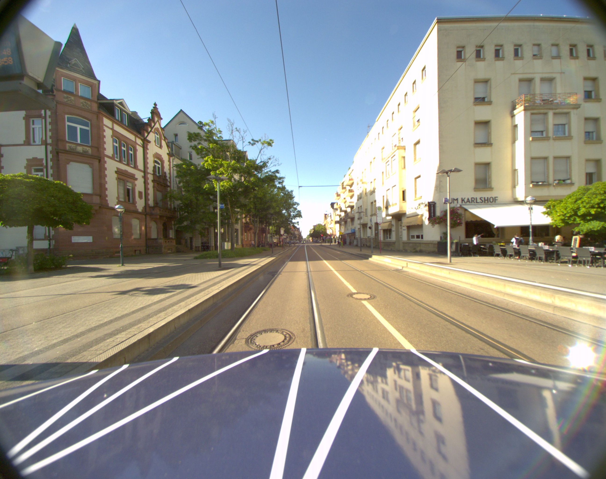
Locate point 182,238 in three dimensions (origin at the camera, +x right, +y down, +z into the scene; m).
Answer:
(-19.02, -0.58, 33.28)

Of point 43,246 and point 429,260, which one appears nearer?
point 429,260

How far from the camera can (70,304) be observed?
541 centimetres

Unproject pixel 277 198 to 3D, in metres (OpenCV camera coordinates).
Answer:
(-3.49, -5.73, 28.28)

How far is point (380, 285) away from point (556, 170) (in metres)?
19.6

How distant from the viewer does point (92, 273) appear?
1176 cm

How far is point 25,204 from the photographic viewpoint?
1009cm

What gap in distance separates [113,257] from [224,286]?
68.6 feet

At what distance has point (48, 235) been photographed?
17.6m

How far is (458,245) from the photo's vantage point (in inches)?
583

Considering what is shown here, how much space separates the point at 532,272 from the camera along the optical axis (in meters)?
8.29

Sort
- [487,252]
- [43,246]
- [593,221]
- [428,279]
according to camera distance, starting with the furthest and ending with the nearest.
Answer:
[43,246], [487,252], [593,221], [428,279]

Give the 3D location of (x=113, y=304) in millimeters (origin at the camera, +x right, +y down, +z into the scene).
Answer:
(-4672, 1522, 5205)

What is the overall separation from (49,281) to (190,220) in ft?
58.8

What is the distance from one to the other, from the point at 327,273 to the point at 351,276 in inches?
50.3

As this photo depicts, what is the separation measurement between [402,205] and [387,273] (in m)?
14.7

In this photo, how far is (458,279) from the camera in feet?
22.4

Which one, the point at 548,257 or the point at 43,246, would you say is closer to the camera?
the point at 548,257

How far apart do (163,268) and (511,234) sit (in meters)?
25.4

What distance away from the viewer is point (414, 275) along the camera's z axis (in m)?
9.12

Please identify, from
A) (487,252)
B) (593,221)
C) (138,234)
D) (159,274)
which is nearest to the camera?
(159,274)

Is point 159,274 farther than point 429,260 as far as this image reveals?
No

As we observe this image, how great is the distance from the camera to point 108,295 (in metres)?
6.26
